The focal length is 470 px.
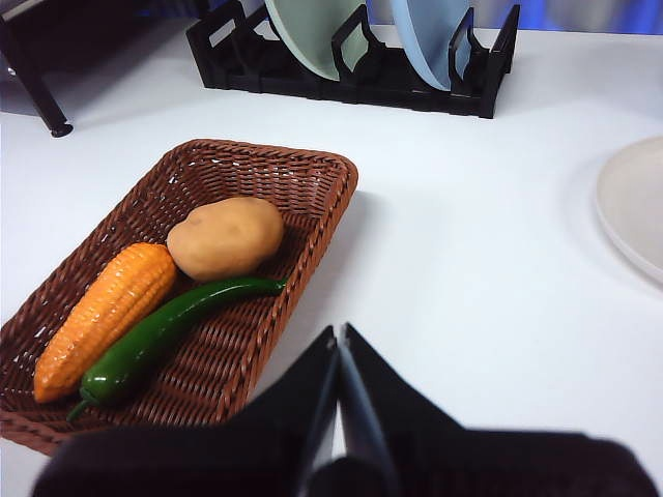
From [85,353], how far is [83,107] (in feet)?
1.65

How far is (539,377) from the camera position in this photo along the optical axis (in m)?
0.33

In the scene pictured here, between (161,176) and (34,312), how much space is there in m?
0.16

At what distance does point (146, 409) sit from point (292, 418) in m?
0.28

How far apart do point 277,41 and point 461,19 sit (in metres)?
0.27

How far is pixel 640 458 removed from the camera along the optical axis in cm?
28.3

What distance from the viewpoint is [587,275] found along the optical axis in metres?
0.38

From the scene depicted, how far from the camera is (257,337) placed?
29.4cm

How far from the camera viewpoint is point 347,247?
43.3cm

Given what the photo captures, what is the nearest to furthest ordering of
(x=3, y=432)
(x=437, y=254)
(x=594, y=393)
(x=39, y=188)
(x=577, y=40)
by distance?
(x=3, y=432)
(x=594, y=393)
(x=437, y=254)
(x=39, y=188)
(x=577, y=40)

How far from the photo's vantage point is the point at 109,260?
1.262ft

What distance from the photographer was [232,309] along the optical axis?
1.237ft

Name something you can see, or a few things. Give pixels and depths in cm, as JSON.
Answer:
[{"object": "orange corn", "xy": [104, 320], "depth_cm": 33.2}, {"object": "tan potato", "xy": [225, 238], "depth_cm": 35.5}, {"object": "slim dark green cucumber", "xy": [170, 332], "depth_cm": 33.7}]

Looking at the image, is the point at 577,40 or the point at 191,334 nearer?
the point at 191,334

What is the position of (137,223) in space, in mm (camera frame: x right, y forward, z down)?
(-176, 408, -21)

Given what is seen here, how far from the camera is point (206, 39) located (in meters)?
0.65

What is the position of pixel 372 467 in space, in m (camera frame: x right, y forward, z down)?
(0.006, 0.084, 0.039)

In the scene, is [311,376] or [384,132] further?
[384,132]
